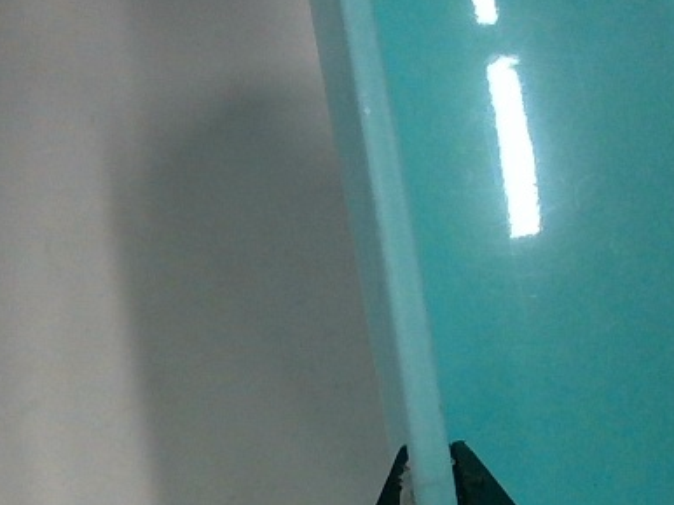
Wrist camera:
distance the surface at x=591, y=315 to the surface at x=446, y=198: 4.8 centimeters
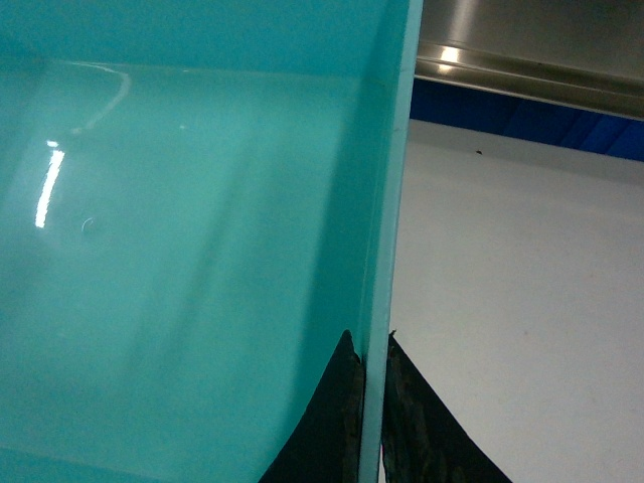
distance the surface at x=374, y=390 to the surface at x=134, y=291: 15.8 centimeters
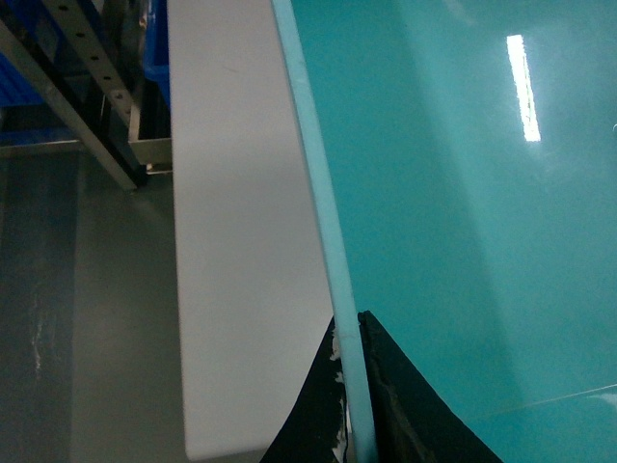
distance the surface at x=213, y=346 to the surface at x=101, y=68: 64.8 centimeters
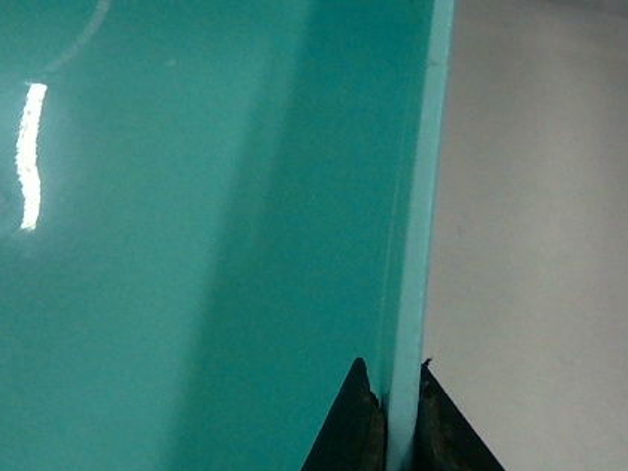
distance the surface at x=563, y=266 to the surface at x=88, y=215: 26.6 centimeters
